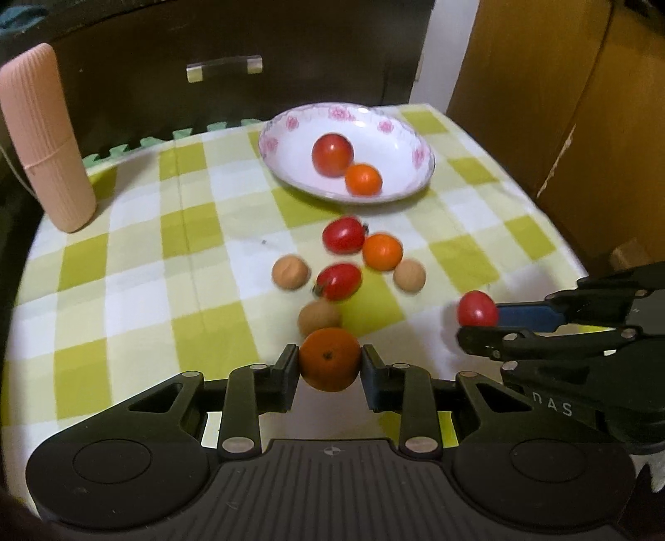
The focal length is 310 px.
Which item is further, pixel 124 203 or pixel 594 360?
pixel 124 203

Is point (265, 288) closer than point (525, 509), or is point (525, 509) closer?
point (525, 509)

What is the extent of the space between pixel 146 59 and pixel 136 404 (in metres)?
0.377

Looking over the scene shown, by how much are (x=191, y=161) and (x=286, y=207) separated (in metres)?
0.135

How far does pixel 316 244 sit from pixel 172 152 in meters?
0.222

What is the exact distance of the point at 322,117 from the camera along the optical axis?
34.5 centimetres

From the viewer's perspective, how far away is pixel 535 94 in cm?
56.4

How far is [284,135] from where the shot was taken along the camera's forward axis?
0.319 m

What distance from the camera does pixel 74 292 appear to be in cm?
20.1

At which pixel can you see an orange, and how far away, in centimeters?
(328, 358), 14.2 centimeters

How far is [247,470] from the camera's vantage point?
5.2 cm

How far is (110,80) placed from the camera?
241mm

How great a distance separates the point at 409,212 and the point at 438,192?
57 mm

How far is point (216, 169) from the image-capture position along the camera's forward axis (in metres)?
0.303

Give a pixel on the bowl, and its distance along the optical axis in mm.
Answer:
(420, 175), 295 mm

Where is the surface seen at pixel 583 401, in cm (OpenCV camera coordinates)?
(8.1, 3.9, 7.0)

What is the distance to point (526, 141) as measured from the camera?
0.651 meters

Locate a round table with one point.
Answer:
[124,299]

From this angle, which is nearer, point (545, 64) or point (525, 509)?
point (525, 509)

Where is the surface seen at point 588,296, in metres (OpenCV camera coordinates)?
(0.140, 0.008, 0.127)
